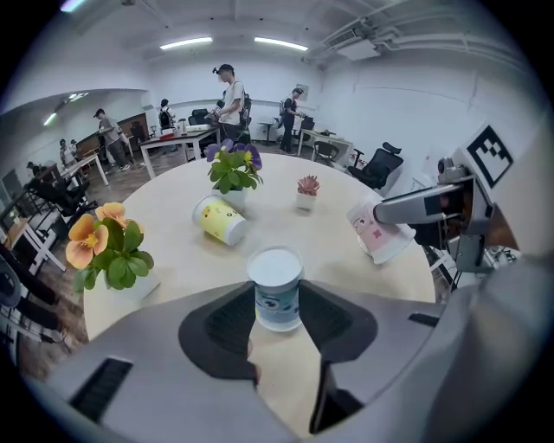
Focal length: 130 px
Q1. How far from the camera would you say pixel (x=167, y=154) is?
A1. 289.0 centimetres

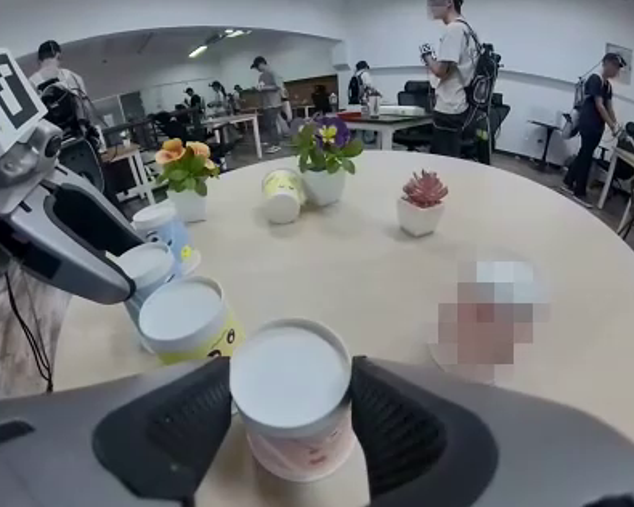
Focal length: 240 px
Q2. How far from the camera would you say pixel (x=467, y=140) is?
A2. 145.9 centimetres

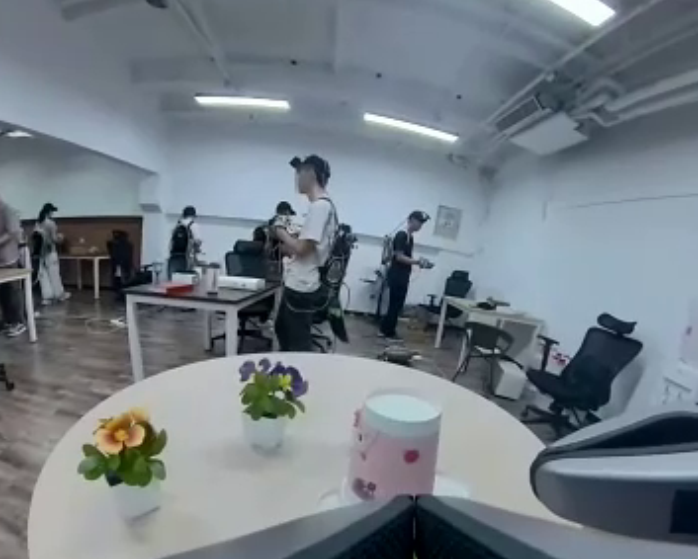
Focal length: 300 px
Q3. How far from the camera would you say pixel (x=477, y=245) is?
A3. 511.4 centimetres

